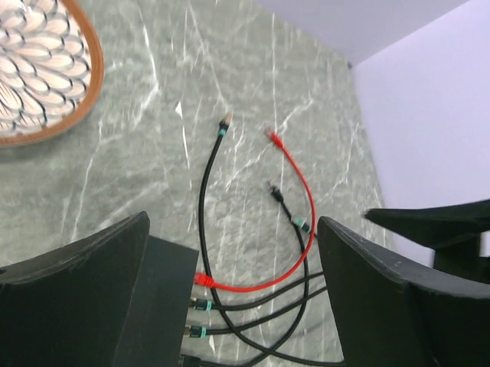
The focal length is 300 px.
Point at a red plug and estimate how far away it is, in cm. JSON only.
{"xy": [201, 279], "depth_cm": 35.0}
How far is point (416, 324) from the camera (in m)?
0.063
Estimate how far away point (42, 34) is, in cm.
30.2
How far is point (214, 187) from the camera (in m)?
0.419
